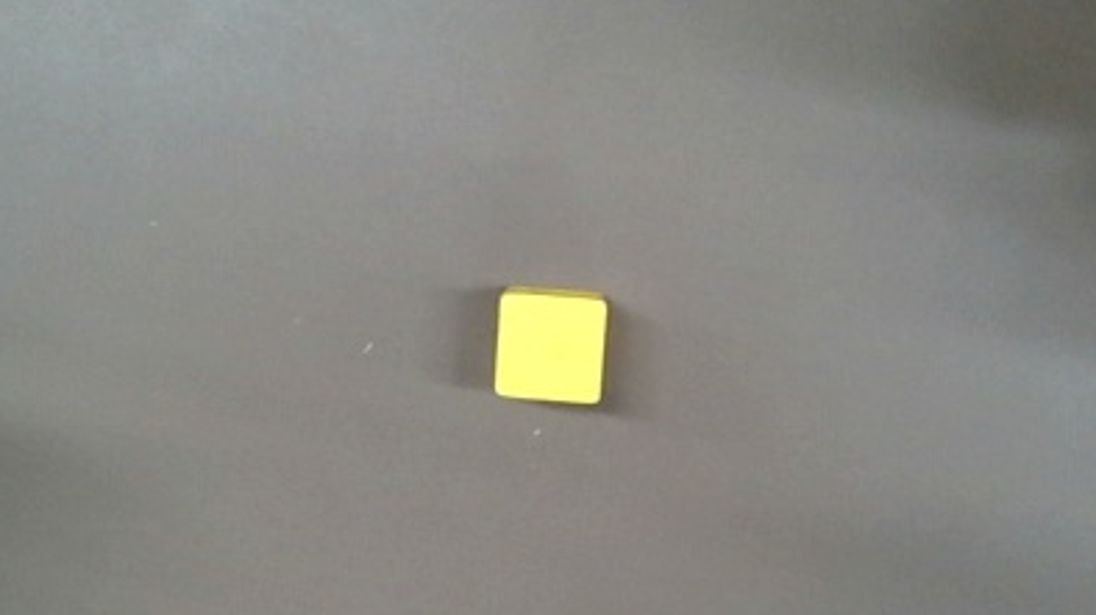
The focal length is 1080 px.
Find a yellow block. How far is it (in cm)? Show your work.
Pixel: (549, 326)
Endpoints: (547, 398), (555, 290)
Size in the image = sqrt((555 - 547)**2 + (398 - 290)**2) = 108 px
Actual size ~ 5.1 cm
Distance = focal length * actual size / size in the image = 1080 * 5.1 / 108 = 51.0 cm
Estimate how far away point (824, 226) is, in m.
0.532
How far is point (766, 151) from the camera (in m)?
0.529
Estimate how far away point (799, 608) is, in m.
0.566
